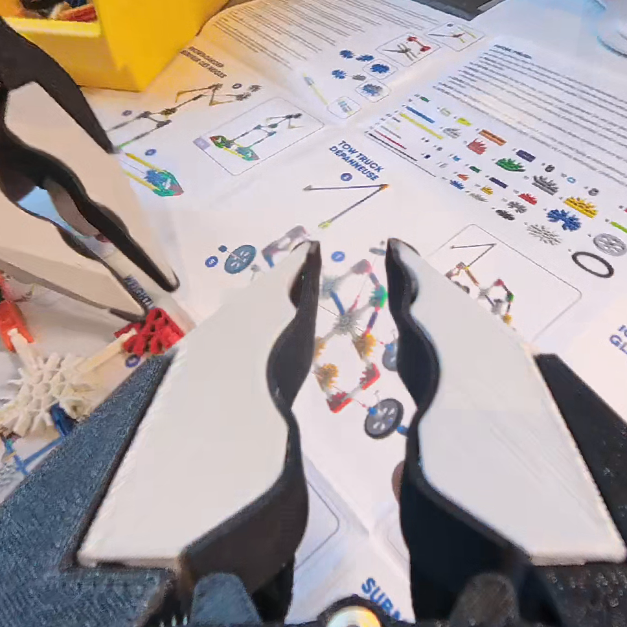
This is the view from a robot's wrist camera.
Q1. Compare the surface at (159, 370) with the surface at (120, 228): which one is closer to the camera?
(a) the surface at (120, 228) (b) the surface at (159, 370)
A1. b

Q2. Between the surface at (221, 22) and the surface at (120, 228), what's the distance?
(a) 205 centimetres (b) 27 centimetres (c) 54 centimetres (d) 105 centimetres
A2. b

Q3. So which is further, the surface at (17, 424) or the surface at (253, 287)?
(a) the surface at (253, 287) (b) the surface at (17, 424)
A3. b

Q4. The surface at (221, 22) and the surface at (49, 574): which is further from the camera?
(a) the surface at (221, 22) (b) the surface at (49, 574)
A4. a

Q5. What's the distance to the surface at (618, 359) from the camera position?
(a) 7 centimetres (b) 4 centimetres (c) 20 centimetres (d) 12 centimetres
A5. c

